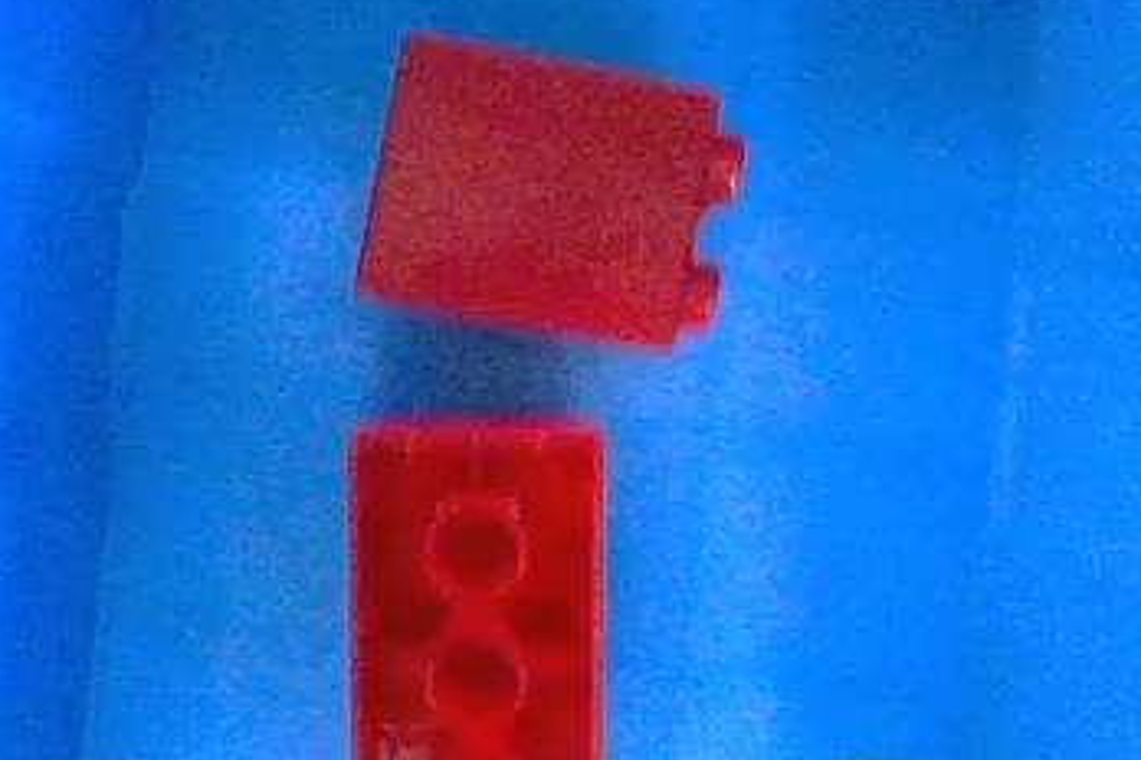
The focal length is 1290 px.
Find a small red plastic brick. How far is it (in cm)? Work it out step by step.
Pixel: (473, 509)
Edges: (352, 681), (598, 681)
Apparent size = 598 − 352 = 246 px
Physical size ≈ 3.1 cm
Depth = focal length × physical size / apparent size = 1290 × 3.1 / 246 = 16.3 cm
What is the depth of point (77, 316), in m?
0.166
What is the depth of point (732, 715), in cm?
18.4
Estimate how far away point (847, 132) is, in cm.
18.1
